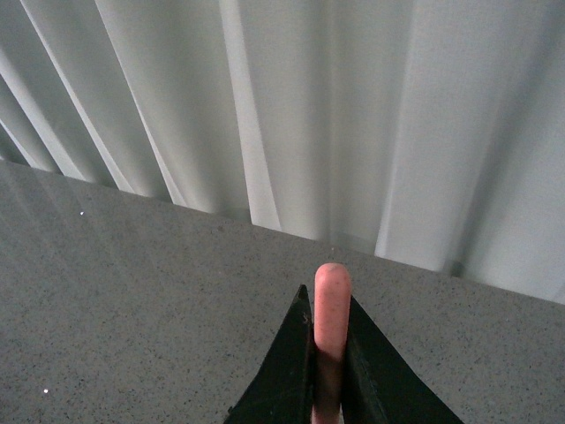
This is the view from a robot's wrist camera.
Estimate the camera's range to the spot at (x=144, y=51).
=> 40.0 cm from the camera.
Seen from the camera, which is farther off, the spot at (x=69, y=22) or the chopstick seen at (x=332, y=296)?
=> Farther: the spot at (x=69, y=22)
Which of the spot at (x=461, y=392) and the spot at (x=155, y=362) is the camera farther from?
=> The spot at (x=155, y=362) is farther.
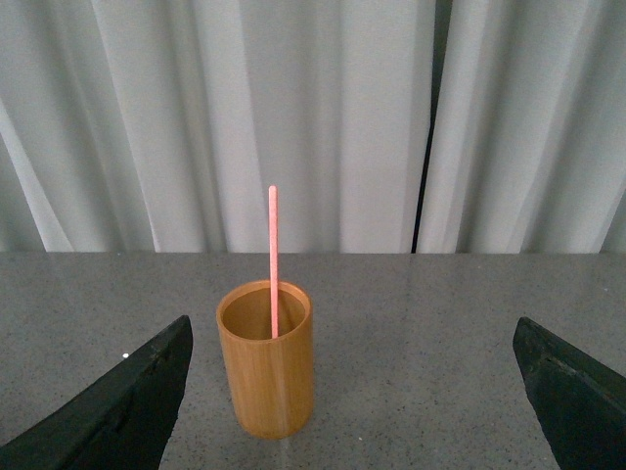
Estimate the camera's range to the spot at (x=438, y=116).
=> 54.9 cm from the camera.
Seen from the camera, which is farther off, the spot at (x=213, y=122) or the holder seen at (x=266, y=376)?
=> Farther: the spot at (x=213, y=122)
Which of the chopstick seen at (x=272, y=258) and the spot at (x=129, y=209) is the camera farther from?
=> The spot at (x=129, y=209) is farther.
